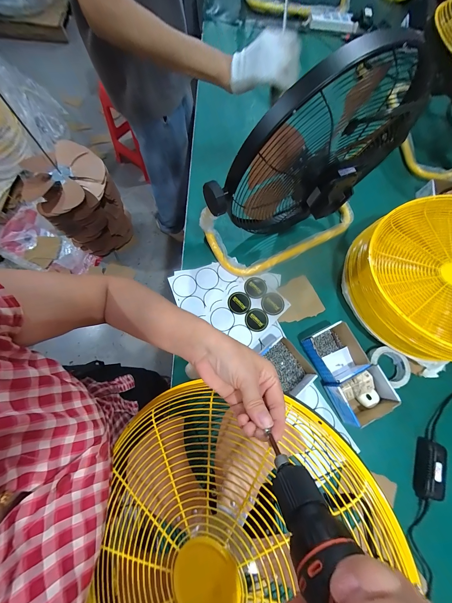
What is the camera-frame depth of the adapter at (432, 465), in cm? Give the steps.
Opposite edges: (430, 439), (426, 501)
Actual size across the line of sight ≈ 15.4 cm
Apparent size = √((430 − 426)² + (501 − 439)²) = 62 px
Focal length ≈ 230 px
Distance from the camera = focal length × actual size / apparent size = 230 × 15.4 / 62 = 57.1 cm
